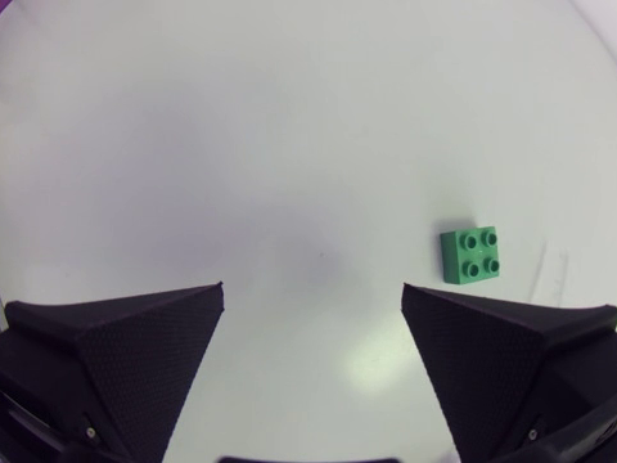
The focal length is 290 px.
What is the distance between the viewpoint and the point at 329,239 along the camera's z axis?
167 mm

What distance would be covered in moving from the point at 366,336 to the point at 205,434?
0.128 meters

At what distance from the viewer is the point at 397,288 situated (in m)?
0.167

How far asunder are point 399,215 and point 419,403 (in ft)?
0.417

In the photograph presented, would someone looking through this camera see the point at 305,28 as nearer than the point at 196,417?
No

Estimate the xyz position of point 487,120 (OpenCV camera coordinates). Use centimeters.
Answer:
(13.6, -8.3, 18.0)

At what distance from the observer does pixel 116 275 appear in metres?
0.158

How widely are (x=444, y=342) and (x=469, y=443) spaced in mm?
32

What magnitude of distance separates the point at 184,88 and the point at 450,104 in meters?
0.189

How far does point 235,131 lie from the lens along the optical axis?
0.557 feet

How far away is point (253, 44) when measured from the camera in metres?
0.176

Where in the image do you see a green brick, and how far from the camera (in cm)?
[471, 252], 15.2 cm

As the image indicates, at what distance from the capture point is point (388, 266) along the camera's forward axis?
168mm

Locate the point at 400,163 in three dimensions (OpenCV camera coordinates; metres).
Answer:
(0.057, -0.042, 0.173)

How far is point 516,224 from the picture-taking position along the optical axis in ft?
0.573

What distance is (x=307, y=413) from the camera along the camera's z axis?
158 mm

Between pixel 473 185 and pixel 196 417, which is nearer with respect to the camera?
pixel 196 417

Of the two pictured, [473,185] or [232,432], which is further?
[473,185]
